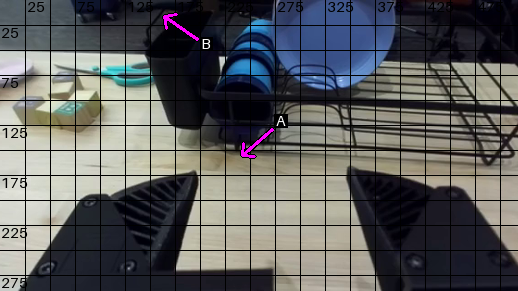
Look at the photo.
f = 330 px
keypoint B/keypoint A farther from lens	keypoint B
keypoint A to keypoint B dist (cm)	346
